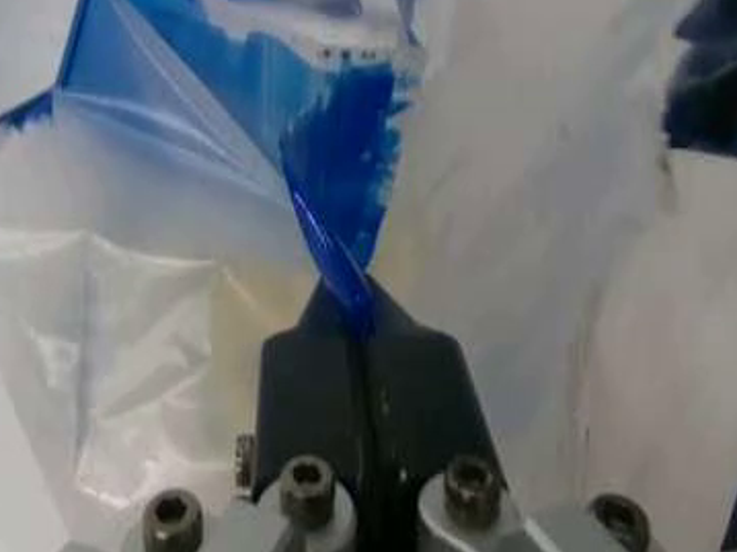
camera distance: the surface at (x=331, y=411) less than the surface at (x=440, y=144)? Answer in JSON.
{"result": true}
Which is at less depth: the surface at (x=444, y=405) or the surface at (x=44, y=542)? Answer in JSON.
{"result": "surface at (x=444, y=405)"}
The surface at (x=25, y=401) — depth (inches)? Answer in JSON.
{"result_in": 9.8}
